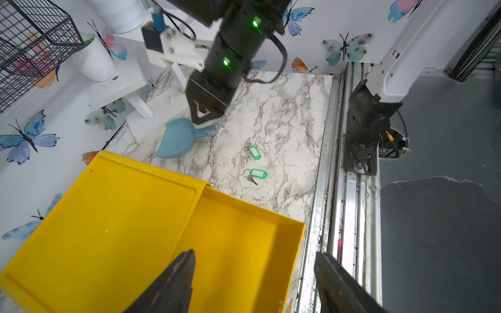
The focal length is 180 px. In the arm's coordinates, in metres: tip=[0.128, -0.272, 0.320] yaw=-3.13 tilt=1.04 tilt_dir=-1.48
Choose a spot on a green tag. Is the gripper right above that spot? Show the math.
Green tag: pixel (256, 173)
Going straight down, the gripper lands at: (275, 272)
Error right in the image ~ -0.034 m
Error up in the image ~ 0.212 m
Image right, in the arm's axes = (cos(yaw), sin(yaw)) = (cos(-3.13), sin(-3.13)) = (-1.000, -0.012)
Image up, in the arm's axes = (-sin(yaw), cos(yaw)) = (0.012, -1.000)
Move = error right * image right + error up * image up = -0.034 * (-1.000, -0.012) + 0.212 * (0.012, -1.000) = (0.037, -0.212) m
Goal = tip + move = (0.128, -0.272) + (0.037, -0.212) = (0.165, -0.484) m
Distance to move = sqrt(0.037**2 + (-0.212)**2) = 0.215 m
Lined up (within 0.02 m)? 0.215 >= 0.02, so no
